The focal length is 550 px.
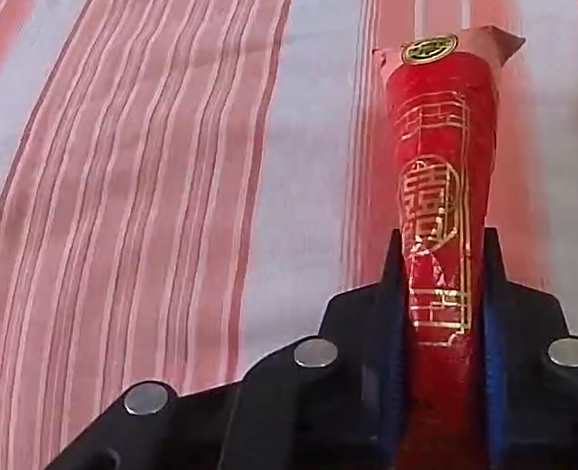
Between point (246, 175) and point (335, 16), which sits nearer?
point (246, 175)

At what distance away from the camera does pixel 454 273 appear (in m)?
0.10

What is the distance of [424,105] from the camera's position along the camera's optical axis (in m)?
0.12

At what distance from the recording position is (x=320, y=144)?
0.16 metres

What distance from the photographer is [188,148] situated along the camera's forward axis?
6.50 inches

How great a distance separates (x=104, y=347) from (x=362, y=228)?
3.13 inches

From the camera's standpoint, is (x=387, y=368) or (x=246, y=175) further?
(x=246, y=175)

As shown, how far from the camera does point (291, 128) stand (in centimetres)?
16.4

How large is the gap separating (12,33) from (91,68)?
5.0cm

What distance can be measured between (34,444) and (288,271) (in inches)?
3.57

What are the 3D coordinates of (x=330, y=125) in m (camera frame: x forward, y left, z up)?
(0.163, -0.012, 0.033)

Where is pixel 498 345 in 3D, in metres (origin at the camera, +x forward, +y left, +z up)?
(0.082, -0.032, -0.018)

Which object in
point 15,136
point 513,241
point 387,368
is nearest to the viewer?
point 387,368

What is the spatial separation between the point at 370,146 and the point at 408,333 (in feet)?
0.26

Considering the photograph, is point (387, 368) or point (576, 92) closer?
point (387, 368)

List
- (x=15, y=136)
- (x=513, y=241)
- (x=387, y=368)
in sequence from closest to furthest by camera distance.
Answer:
(x=387, y=368) < (x=513, y=241) < (x=15, y=136)

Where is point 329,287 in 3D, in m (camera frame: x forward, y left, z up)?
(0.145, -0.010, -0.014)

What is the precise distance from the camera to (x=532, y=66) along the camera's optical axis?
0.538 feet

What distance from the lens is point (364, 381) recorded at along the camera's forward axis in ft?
0.26

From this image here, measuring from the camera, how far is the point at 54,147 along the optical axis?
17.0 cm

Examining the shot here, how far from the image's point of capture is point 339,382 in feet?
0.26

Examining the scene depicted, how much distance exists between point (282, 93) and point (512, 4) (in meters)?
0.09

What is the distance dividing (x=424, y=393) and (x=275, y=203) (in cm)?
8.0
